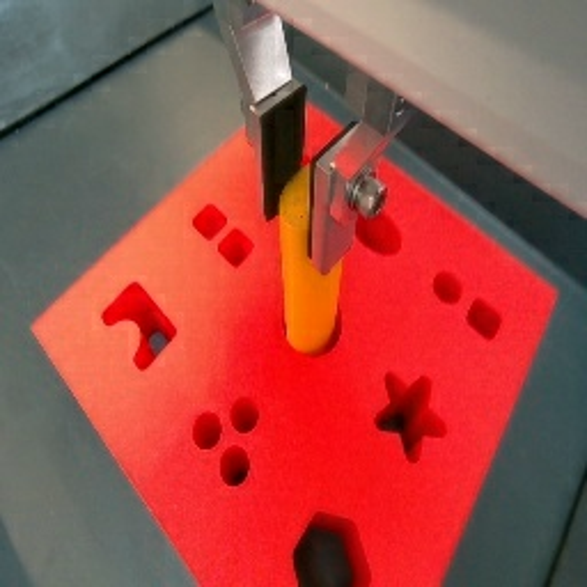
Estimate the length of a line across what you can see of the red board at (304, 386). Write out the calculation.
Physical size ≈ 23.1 cm
Edges: (161, 522), (473, 228)
Apparent size = sqrt((473 - 161)^2 + (522 - 228)^2) = 429 px
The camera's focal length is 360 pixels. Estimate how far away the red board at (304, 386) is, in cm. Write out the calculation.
Depth = focal length * physical size / apparent size = 360 * 23.1 / 429 = 19.4 cm
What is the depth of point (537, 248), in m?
0.296
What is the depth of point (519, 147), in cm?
6.3
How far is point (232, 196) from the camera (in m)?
0.249
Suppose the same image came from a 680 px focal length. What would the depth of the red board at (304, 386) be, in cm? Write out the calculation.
Depth = focal length * physical size / apparent size = 680 * 23.1 / 429 = 36.6 cm
